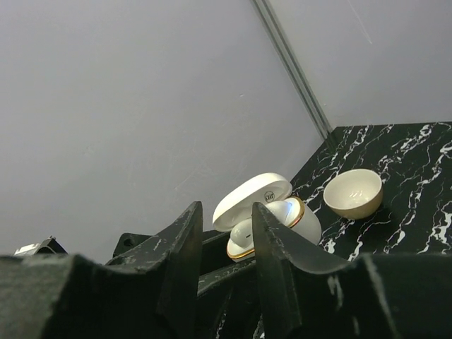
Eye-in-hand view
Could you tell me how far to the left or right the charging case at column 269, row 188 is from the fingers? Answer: I'd say 1.0 in to the right.
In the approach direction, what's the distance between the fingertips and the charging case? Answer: That'd be 0.4 in.
